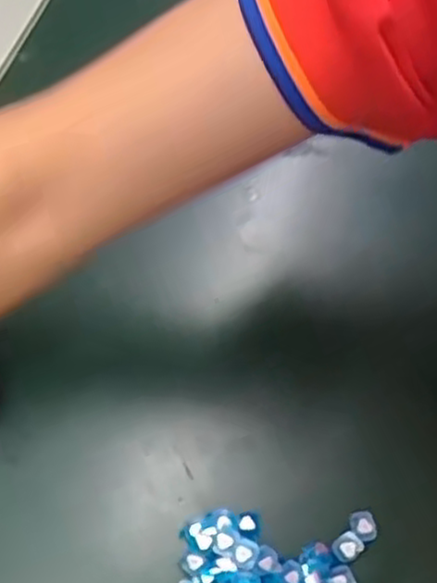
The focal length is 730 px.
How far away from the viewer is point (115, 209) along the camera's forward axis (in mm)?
256

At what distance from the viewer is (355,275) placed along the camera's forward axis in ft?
1.39

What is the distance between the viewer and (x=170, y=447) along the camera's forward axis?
0.60m

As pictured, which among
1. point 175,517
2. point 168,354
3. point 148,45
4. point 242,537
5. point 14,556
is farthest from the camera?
point 175,517

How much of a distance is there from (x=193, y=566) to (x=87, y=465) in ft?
0.92

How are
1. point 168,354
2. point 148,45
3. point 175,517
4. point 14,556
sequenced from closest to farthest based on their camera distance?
point 148,45
point 168,354
point 14,556
point 175,517

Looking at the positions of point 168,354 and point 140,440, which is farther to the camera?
point 140,440

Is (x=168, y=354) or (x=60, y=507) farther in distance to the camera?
(x=60, y=507)

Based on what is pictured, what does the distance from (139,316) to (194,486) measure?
26.1 cm

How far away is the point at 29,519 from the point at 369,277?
0.32 metres

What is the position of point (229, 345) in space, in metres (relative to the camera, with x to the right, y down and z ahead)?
(0.006, 0.031, 0.420)

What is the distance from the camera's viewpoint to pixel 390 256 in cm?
42.3

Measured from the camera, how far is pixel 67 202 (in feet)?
0.81

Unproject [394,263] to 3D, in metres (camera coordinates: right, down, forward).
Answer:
(0.100, -0.016, 0.424)

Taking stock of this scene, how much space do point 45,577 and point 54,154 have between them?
417mm

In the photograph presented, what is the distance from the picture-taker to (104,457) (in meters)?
0.58

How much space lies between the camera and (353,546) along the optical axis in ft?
1.06

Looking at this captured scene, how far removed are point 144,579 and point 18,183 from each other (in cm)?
43.3

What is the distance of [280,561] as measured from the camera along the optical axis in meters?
0.31

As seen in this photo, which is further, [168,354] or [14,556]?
[14,556]

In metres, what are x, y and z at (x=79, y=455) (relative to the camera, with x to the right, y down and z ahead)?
(-0.111, 0.131, 0.569)

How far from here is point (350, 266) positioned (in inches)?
16.61

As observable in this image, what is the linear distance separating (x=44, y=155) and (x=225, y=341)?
0.669 ft
